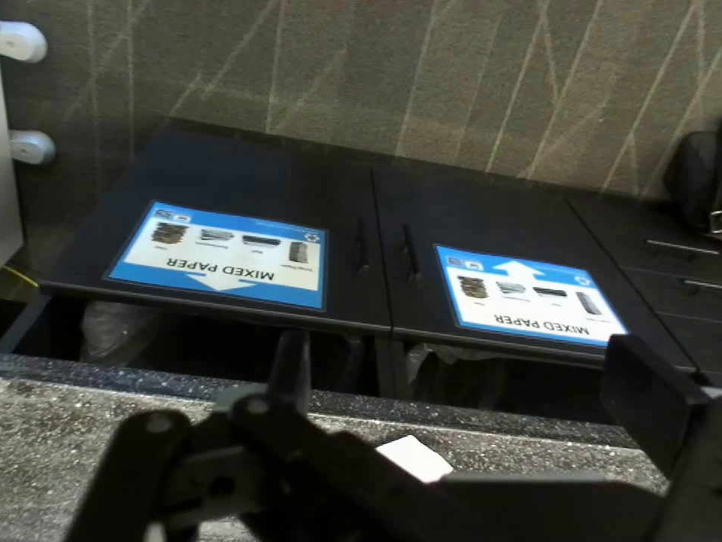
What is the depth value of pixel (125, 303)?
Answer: 69.4 cm
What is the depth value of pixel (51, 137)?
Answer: 126.9 cm
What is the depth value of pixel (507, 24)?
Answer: 117.6 cm
